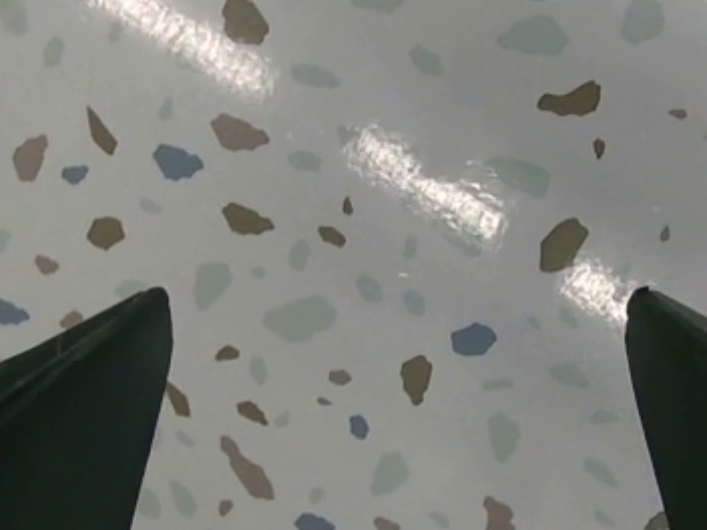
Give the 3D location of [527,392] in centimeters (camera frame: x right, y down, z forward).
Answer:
(6.0, 4.4, 27.4)

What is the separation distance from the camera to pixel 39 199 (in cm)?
30.3

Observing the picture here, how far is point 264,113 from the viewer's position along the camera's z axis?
267 mm

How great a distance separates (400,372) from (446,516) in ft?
0.198

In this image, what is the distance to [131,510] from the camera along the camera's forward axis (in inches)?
5.24

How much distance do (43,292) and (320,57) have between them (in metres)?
0.148

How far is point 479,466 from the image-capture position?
28.8cm

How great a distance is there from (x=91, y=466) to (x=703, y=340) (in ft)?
0.294

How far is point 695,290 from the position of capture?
24.6cm

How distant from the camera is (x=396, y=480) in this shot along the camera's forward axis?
0.300 m

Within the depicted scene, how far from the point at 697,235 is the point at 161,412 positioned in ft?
0.687

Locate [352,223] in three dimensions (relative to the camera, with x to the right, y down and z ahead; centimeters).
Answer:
(0.0, -1.4, 27.1)

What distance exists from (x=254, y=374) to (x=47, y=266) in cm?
9.1

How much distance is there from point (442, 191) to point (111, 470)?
16.0 cm

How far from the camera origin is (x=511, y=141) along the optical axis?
247 mm

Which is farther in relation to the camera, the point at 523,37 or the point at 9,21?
the point at 9,21

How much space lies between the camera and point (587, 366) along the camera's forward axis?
0.265 metres

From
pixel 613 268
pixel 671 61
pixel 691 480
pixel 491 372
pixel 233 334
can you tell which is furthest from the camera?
pixel 233 334

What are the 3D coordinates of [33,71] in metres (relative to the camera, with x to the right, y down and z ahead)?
(-0.115, -0.070, 0.286)

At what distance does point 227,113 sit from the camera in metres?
0.271

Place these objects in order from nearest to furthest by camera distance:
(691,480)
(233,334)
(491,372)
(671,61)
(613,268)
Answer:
(691,480)
(671,61)
(613,268)
(491,372)
(233,334)

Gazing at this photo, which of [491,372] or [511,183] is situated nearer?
[511,183]
